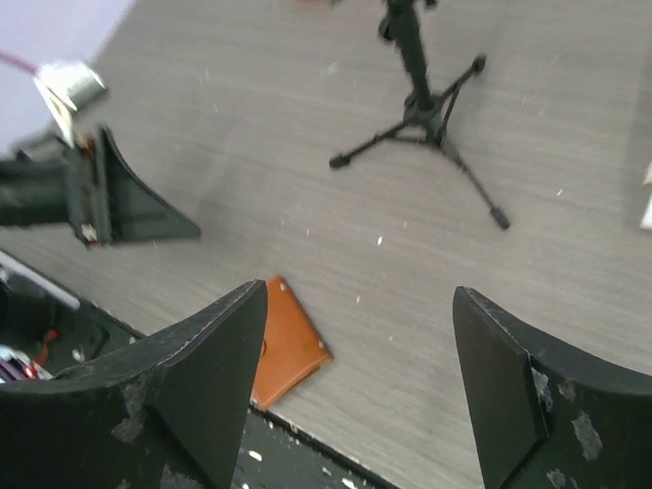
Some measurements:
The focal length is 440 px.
I need to know: is the spot at pixel (630,110) nearer the camera than the spot at pixel (249,140) is?
Yes
depth of the spot at pixel (355,238)
(Unit: millimeters) No need to be exact.
Around 442 mm.
Quick check: how far is the spot at pixel (249,140) from the spot at pixel (260,382)? (Unit: millimeters) No need to be exact.
About 286 mm apart.
Need depth of the spot at pixel (260,382) from the camera. (Unit: millimeters) No need to be exact.
It's roughly 407 mm from the lens.
Depth-wise, how much farther is the spot at pixel (222,78) than the spot at pixel (204,459)? (Unit: millimeters) No need to be exact.
The spot at pixel (222,78) is farther by 500 mm.
the camera and the spot at pixel (132,280) more than 1000 mm apart?
No
What's the 3D distance the spot at pixel (222,78) to the spot at pixel (204,459)? (Unit: millimeters) No need to be exact.
576 mm
